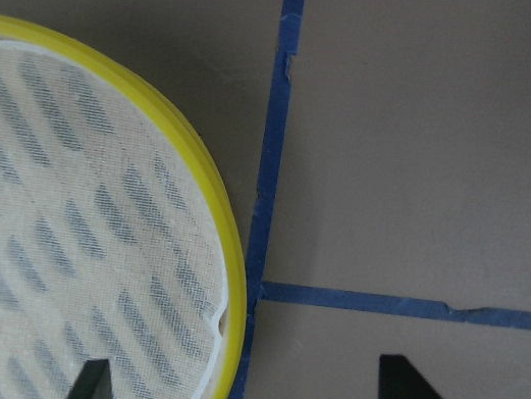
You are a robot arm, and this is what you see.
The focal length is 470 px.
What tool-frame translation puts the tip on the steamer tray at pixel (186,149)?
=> Left 2.0 cm, up 7.4 cm and forward 3.3 cm
